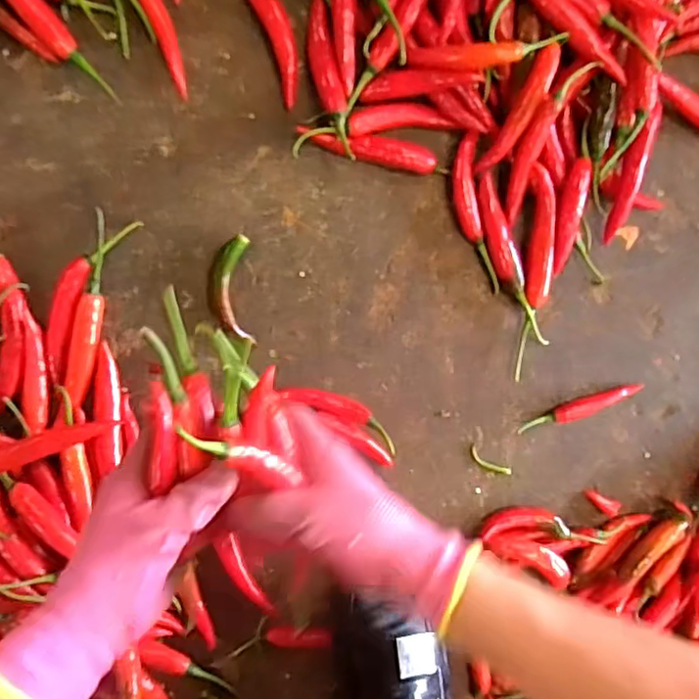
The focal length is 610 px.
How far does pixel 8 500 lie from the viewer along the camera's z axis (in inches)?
18.62

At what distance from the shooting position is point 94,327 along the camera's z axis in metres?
0.50

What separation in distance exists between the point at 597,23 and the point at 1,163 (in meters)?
0.48

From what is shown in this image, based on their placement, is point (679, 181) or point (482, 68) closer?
point (482, 68)

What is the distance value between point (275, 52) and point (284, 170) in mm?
91

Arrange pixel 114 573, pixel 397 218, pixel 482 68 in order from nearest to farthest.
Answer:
pixel 114 573 < pixel 482 68 < pixel 397 218

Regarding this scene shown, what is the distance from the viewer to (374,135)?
50.1 centimetres

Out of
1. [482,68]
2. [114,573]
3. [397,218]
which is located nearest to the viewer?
[114,573]

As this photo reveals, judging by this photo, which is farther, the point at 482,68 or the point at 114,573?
the point at 482,68

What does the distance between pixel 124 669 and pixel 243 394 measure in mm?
293

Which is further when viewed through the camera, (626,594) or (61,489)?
(626,594)

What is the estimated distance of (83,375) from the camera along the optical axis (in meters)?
0.50

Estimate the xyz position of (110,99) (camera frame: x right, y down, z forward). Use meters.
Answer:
(-0.193, -0.201, 0.490)

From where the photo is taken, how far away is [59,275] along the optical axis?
0.49 m

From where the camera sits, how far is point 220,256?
19.69 inches

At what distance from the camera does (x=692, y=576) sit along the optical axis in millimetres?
574

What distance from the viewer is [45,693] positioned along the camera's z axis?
30.1 centimetres

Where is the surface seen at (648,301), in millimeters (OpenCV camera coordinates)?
(273, -44, 556)

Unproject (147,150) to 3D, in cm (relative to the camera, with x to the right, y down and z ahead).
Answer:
(-16.5, -16.3, 49.8)

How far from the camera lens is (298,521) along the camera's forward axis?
0.35m

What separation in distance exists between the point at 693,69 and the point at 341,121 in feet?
1.08

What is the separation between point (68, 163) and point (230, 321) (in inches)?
7.11

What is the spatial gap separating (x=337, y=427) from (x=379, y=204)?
0.634 ft
